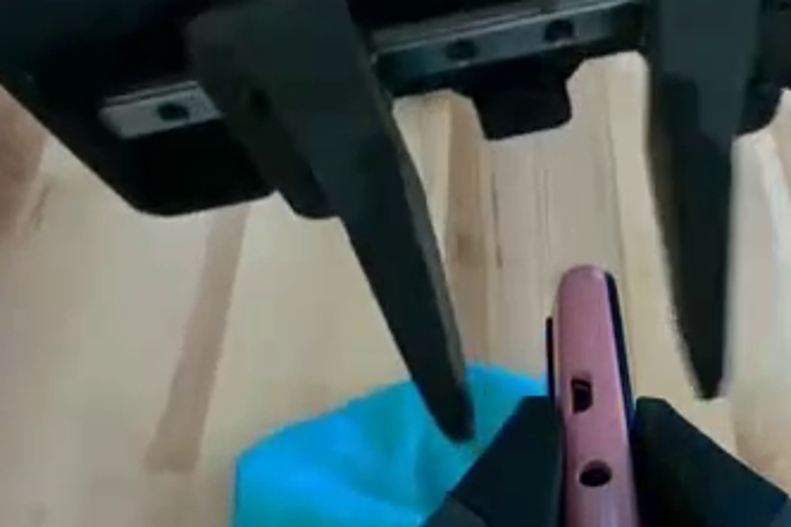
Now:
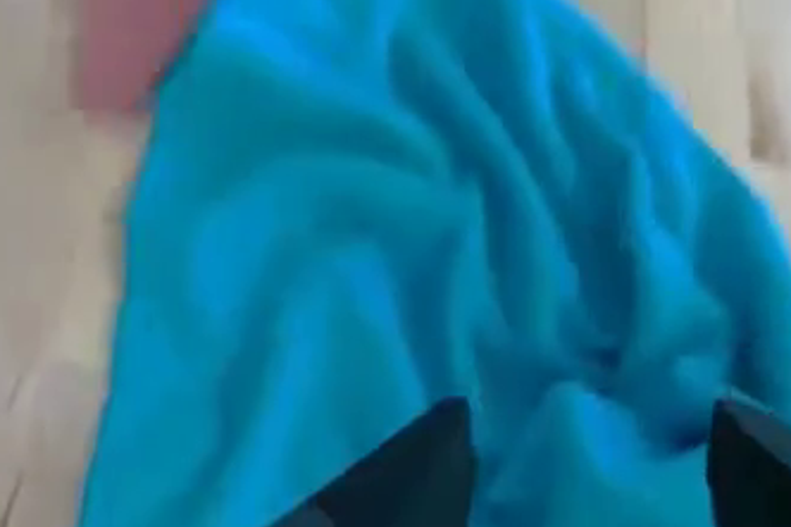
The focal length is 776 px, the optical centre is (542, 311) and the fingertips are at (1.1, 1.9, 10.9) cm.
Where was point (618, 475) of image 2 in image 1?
out of view
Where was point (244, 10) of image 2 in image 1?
[280, 459]
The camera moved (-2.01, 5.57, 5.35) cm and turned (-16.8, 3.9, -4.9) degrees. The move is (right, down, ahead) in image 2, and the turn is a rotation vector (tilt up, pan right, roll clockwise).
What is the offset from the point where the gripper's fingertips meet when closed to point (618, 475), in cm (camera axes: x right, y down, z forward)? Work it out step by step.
In image 1: out of view, so can't triangulate
Depth ~ 21.1 cm
Right of the camera = (x - centre x) * depth / focal length = (618 - 542) * 21.1 / 776 = 2.1 cm
Down from the camera = (y - centre y) * depth / focal length = (475 - 311) * 21.1 / 776 = 4.5 cm
Offset = (right, down, depth) - fingertips = (2.1, 4.5, 21.1) - (1.1, 1.9, 10.9) = (1.0, 2.6, 10.2) cm
Between the fingers? no
